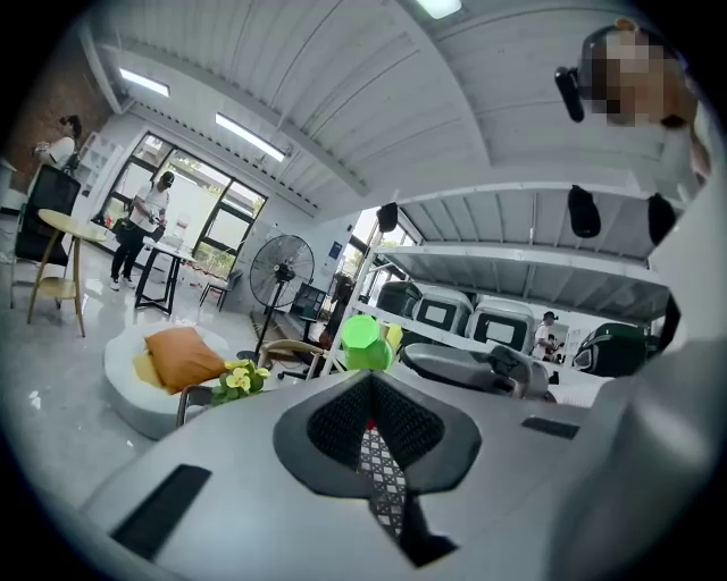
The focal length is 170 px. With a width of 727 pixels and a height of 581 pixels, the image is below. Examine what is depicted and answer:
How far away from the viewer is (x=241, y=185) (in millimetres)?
2988

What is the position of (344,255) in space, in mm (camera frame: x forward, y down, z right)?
(4914, -940, -665)

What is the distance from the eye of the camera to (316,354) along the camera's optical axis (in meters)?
0.961

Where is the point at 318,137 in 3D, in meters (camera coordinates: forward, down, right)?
(1.862, -2.071, -0.673)

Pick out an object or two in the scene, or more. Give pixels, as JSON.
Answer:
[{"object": "green cup", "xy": [364, 343]}]

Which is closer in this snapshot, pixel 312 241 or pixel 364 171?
pixel 364 171

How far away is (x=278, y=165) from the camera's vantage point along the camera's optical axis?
2.658m

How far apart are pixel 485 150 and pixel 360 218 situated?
4225mm

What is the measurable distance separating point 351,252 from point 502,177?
4216 millimetres

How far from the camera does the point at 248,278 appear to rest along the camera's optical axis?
2.913 m

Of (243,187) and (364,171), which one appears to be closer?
(364,171)

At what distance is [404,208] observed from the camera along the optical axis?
1.289 meters

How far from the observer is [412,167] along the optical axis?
6.400 ft

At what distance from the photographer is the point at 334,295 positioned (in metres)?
4.552

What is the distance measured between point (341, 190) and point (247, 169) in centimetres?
213.0

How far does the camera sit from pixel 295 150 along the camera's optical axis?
2196 millimetres

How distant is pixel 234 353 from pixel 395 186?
9.683 ft

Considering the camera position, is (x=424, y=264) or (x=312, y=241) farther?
(x=312, y=241)
